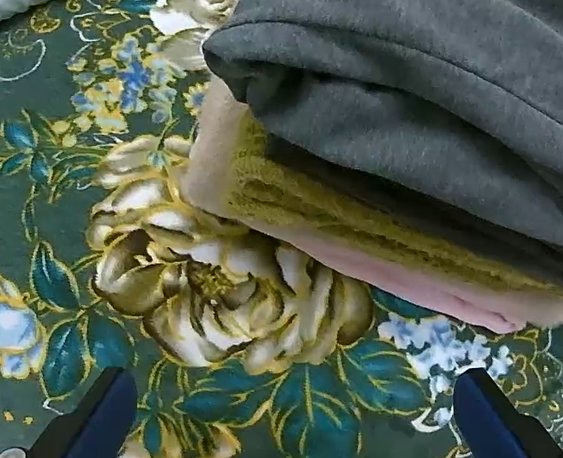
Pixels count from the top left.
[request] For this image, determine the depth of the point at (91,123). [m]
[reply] roughly 0.300 meters
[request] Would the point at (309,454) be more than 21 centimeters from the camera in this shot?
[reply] yes
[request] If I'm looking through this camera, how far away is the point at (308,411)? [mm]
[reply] roughly 303 millimeters
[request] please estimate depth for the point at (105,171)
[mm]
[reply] roughly 296 millimeters
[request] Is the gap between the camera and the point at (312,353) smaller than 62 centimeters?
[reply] yes
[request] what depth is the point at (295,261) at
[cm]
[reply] roughly 30.9 centimeters
